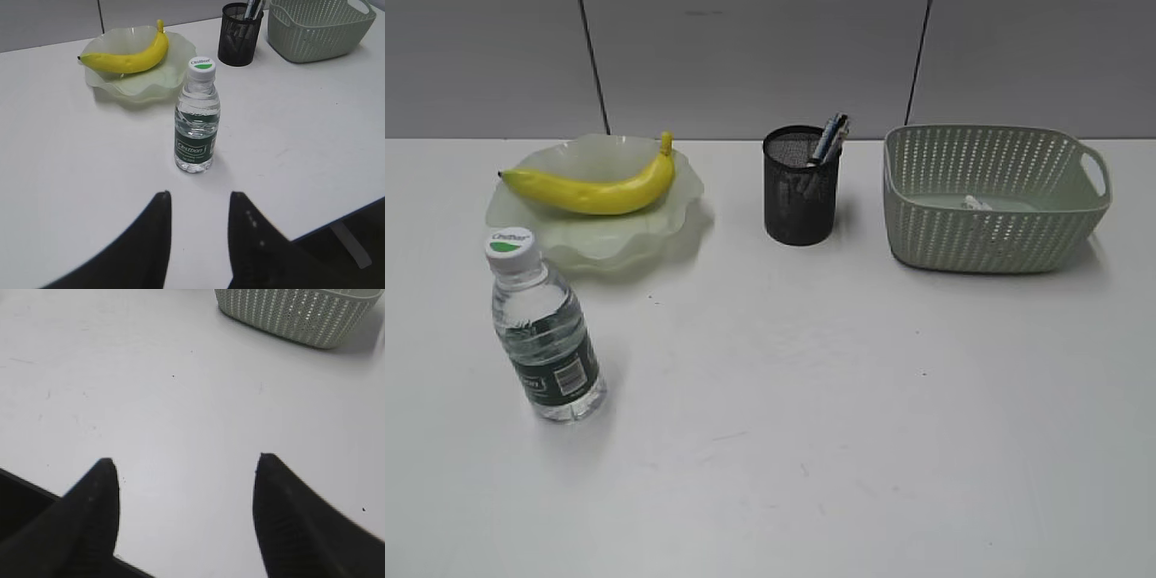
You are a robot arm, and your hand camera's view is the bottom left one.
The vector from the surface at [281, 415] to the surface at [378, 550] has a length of 342 mm.
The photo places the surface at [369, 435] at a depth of 399 mm.
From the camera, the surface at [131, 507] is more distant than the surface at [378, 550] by 272 mm.
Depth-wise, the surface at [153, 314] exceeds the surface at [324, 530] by 415 mm.
